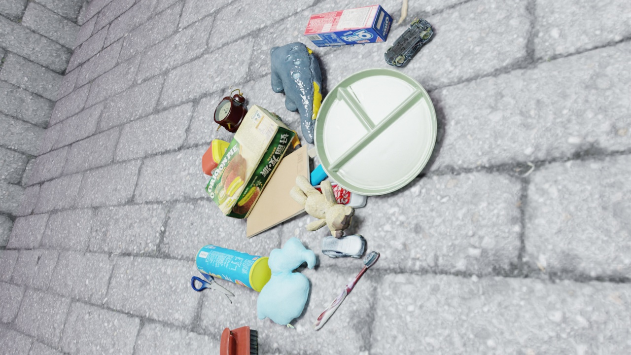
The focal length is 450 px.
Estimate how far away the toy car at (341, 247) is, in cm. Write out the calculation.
Edge pixels: (321, 246), (365, 246)
Physical span ≈ 8.1 cm
Apparent span = 365 - 321 = 44 px
Distance from the camera = focal length · physical span / apparent span = 450 · 8.1 / 44 = 82.8 cm
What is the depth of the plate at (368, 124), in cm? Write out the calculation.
Edge pixels: (375, 68), (375, 195)
Physical span ≈ 22.9 cm
Apparent span = 195 - 68 = 127 px
Distance from the camera = focal length · physical span / apparent span = 450 · 22.9 / 127 = 81.1 cm
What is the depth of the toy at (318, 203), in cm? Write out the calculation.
Edge pixels: (290, 194), (354, 210)
Physical span ≈ 12.5 cm
Apparent span = √((354 - 290)² + (210 - 194)²) = 66 px
Distance from the camera = focal length · physical span / apparent span = 450 · 12.5 / 66 = 85.2 cm
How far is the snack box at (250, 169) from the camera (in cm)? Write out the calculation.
Edge pixels: (277, 116), (222, 212)
Physical span ≈ 25.2 cm
Apparent span = √((277 - 222)² + (212 - 116)²) = 111 px
Distance from the camera = focal length · physical span / apparent span = 450 · 25.2 / 111 = 102.2 cm
